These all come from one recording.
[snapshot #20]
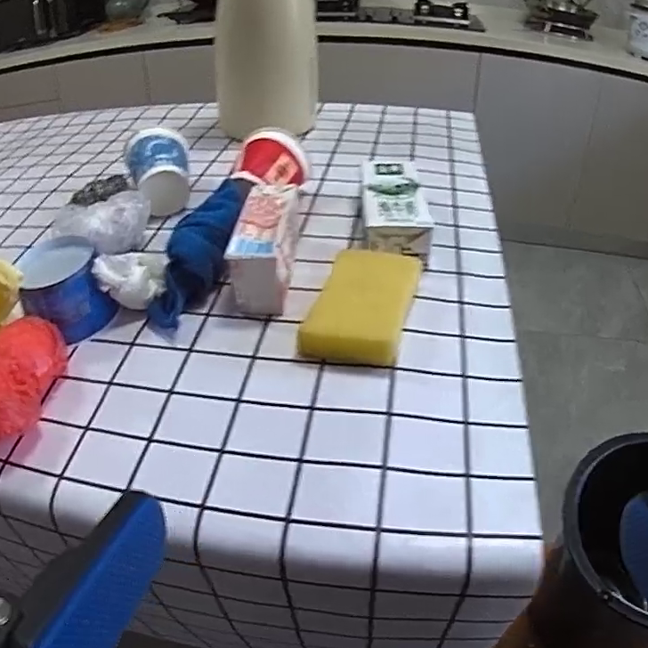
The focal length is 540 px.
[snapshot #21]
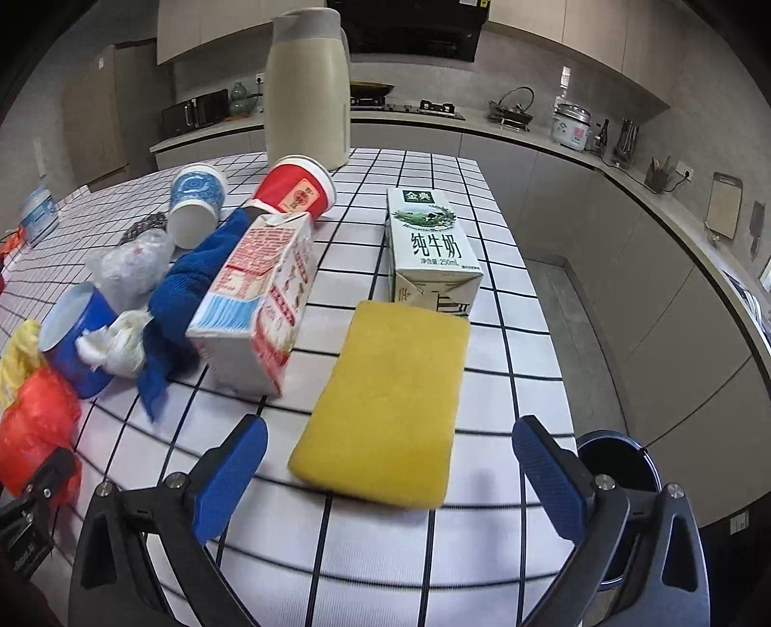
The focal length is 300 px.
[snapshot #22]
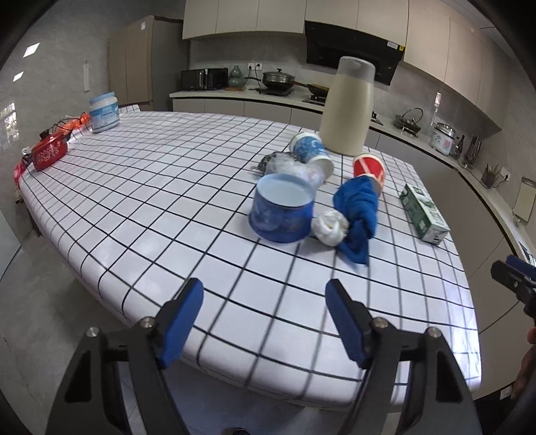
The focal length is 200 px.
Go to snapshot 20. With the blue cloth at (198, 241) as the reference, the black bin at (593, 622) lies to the right in the picture.
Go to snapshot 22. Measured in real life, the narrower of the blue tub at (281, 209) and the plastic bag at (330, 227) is the plastic bag.
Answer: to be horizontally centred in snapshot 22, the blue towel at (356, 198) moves left.
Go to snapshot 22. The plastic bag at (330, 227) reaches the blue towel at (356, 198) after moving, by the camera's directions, 0.048 m right, 0.038 m up and 0.029 m forward.
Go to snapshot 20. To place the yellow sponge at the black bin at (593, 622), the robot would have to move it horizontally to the right in the image.
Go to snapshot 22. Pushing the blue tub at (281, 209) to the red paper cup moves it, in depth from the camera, farther
